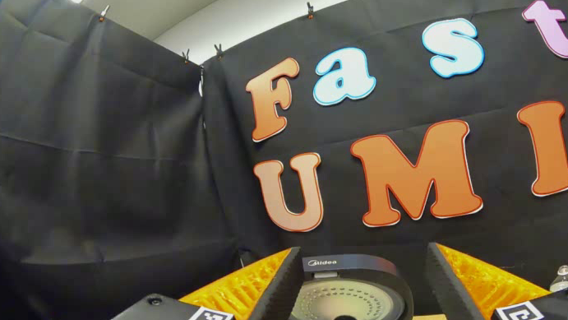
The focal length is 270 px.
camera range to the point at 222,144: 118.7 centimeters.
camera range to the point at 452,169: 59.8 centimeters.
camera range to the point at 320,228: 85.0 centimeters.
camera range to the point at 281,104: 99.3 centimeters.
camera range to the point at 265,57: 110.2 centimeters.
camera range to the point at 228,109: 120.4 centimeters.
